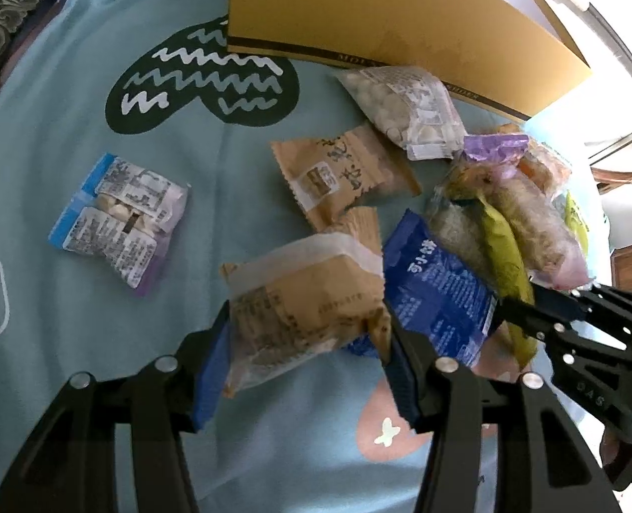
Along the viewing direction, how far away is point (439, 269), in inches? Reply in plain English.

The distance from the camera to point (439, 269) is 6.7 in.

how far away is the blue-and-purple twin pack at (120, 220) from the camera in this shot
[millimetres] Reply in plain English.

Measured from the camera, the blue-and-purple twin pack at (120, 220) is 147 mm away.

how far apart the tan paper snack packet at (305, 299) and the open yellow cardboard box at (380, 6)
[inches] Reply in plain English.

Taking depth into account, the tan paper snack packet at (305, 299) and the open yellow cardboard box at (380, 6) are 7.6 in apart.

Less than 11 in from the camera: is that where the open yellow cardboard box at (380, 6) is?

yes

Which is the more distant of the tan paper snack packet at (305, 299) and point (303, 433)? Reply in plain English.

For the tan paper snack packet at (305, 299) versus point (303, 433), the deeper object is point (303, 433).

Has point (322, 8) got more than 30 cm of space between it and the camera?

no

